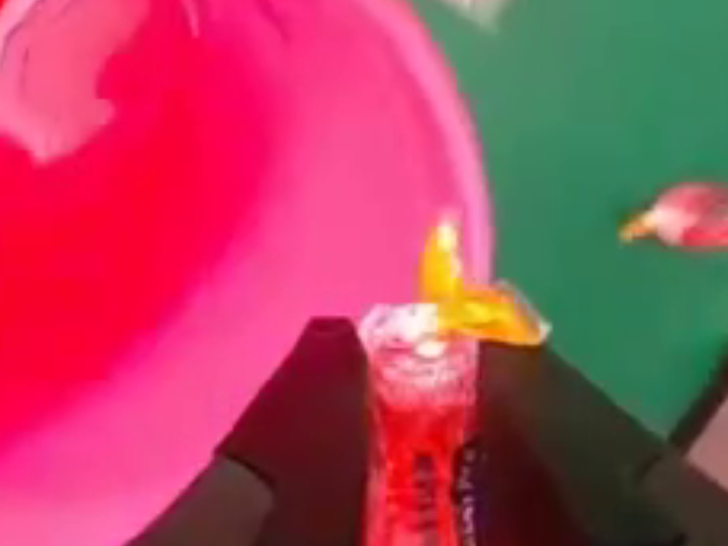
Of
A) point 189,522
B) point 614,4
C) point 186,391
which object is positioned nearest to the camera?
point 189,522

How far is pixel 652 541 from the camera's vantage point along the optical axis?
0.213 feet

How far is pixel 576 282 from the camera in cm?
33.9

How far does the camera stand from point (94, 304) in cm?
20.2

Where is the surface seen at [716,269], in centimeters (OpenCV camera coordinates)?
(12.0, -0.2, 36.0)

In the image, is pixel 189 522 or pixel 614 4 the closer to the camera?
pixel 189 522

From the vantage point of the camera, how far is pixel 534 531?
3.07 inches

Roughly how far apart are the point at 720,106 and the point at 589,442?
0.268 metres

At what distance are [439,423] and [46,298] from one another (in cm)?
13.0

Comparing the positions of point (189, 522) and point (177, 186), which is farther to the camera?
point (177, 186)

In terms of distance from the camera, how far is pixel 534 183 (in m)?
0.311

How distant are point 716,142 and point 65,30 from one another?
0.218 metres

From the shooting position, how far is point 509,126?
0.972 feet

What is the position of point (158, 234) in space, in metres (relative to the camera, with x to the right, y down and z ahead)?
(-0.040, -0.008, 0.200)

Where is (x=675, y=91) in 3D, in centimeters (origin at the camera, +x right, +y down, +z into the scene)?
(9.3, -5.5, 31.2)

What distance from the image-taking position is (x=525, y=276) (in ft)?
1.080

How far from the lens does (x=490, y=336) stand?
3.80 inches

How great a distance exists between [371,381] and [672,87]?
0.247 meters

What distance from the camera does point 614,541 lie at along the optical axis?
0.214 feet

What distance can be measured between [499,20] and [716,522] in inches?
8.88

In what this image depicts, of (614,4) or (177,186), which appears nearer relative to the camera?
(177,186)

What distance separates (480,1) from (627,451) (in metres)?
0.212

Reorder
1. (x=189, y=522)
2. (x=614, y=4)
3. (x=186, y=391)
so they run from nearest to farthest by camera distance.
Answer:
(x=189, y=522) → (x=186, y=391) → (x=614, y=4)
